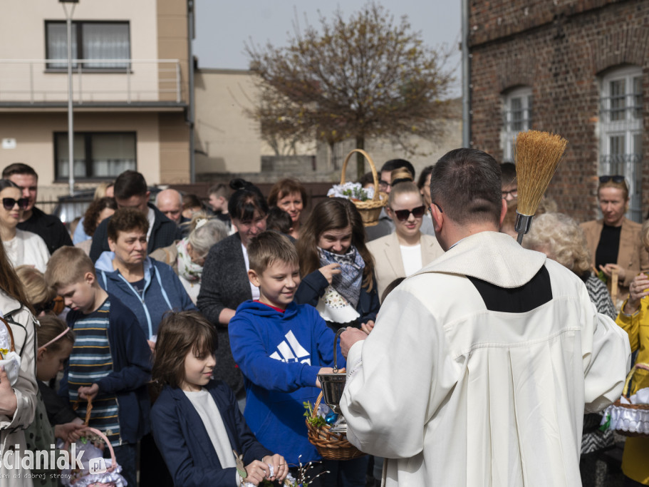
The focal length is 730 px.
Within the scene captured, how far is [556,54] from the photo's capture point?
12.7 metres

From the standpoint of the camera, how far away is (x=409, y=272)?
17.6 ft

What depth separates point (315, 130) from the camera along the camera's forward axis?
24.4 metres

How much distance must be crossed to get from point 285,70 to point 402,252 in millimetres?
19108

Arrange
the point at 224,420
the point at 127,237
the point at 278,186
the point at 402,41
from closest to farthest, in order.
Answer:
the point at 224,420 < the point at 127,237 < the point at 278,186 < the point at 402,41

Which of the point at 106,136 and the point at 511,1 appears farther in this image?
the point at 106,136

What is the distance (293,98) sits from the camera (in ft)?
77.0

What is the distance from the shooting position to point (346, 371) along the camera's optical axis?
2.49 metres

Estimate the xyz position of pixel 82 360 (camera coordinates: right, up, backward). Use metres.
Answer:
(-1.40, -0.67, -4.23)

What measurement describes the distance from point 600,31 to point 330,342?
32.2 feet

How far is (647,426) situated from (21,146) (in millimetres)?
24360

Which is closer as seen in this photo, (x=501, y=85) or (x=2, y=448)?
(x=2, y=448)

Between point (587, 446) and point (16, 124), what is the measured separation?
2349cm

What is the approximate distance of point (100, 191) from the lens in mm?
8045

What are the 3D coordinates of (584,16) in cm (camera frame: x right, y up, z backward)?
(424, 371, -1201)

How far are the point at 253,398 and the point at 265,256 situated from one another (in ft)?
2.43

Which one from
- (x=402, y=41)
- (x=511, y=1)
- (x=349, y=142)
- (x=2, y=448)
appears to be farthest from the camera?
(x=349, y=142)

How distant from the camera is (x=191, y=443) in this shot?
3.69 meters

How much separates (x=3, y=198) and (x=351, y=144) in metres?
23.7

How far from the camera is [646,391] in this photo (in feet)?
13.4

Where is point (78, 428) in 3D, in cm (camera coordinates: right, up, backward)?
(-130, -98, -387)

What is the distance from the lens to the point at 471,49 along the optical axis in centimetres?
1484

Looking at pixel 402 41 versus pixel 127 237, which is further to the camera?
pixel 402 41
